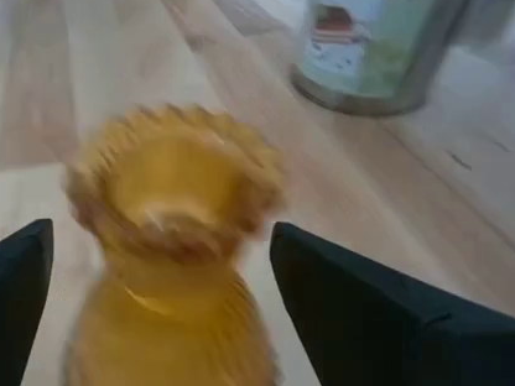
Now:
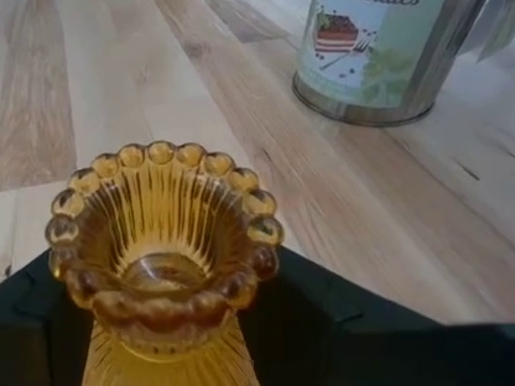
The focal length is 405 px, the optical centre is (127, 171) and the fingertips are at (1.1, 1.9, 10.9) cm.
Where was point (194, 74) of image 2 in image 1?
[196, 65]
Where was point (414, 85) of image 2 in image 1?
[407, 76]
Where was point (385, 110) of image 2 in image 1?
[380, 101]
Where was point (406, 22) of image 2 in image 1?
[401, 14]
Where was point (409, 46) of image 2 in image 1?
[403, 37]
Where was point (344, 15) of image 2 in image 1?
[341, 6]
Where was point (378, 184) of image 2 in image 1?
[371, 171]
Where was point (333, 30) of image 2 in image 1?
[330, 21]
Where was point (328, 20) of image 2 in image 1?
[326, 11]
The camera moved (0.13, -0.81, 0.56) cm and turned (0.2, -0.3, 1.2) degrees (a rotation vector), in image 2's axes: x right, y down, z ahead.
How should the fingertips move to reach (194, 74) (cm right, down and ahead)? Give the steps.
In image 1: (196, 65)
Lens distortion: small
With the camera's turn undone = (196, 65) rotated by (-0.2, 0.3, -1.2) degrees = (196, 65)
Shift in y = 65 - 74 = -9 px, too small to triangulate
Depth ≈ 26.9 cm
Right of the camera = (x - centre x) * depth / focal length = (194 - 127) * 26.9 / 405 = 4.5 cm
Down from the camera = (y - centre y) * depth / focal length = (74 - 171) * 26.9 / 405 = -6.4 cm
Offset = (right, down, depth) - fingertips = (4.5, -6.4, 26.9) - (1.1, 1.9, 10.9) = (3.4, -8.3, 16.0) cm
Between the fingers? no
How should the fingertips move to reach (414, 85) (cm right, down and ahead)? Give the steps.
In image 1: (407, 76)
Lens distortion: small
With the camera's turn undone = (407, 76) rotated by (-0.2, 0.3, -1.2) degrees = (408, 71)
Shift in y = 71 - 85 = -14 px
Pixels from centre = 71 - 171 = -100 px
Depth = (focal length * move down - pixels from centre * move ahead) / shift = (405 * (-0.81) - (-100) * 0.56) / (-14) = (-328.05 - (-56)) / (-14) = -272.05 / (-14) = 19.4 cm
Right of the camera ≈ 13.9 cm
Down from the camera ≈ -4.2 cm
Offset = (right, down, depth) - fingertips = (13.9, -4.2, 19.4) - (1.1, 1.9, 10.9) = (12.8, -6.1, 8.5) cm
Between the fingers? no
